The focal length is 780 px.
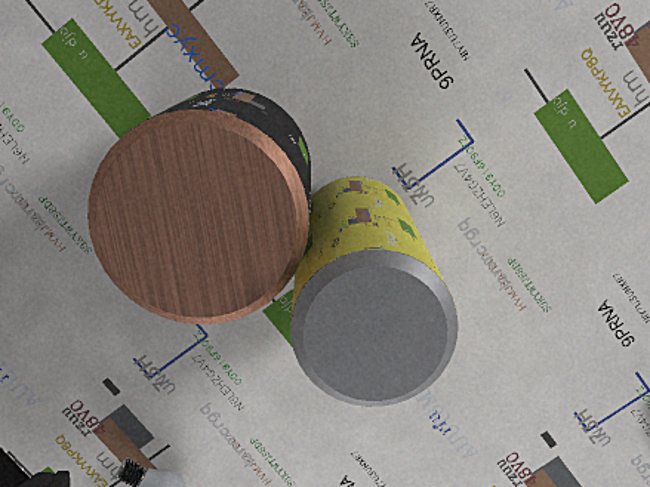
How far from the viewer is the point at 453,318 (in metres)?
0.24

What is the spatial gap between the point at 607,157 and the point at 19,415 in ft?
1.03

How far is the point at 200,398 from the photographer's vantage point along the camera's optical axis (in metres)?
0.39

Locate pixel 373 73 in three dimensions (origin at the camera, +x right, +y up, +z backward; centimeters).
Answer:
(2.2, 7.7, -35.2)

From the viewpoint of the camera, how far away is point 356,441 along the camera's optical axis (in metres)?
0.40

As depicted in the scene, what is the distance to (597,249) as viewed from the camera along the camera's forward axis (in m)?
0.38

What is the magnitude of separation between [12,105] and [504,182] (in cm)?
23.0

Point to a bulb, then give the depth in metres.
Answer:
[153,484], 0.386 metres

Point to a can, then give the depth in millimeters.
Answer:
(369, 298), 239 millimeters

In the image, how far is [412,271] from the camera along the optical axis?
9.34 inches

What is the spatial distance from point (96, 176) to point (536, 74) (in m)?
0.20

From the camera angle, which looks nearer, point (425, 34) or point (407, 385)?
point (407, 385)

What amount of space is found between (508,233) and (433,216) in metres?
0.04

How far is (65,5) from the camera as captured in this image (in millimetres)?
343

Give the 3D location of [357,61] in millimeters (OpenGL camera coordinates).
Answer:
(15, 82, -351)

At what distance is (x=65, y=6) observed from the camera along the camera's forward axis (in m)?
0.34

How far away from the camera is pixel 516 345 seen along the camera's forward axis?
0.39 metres
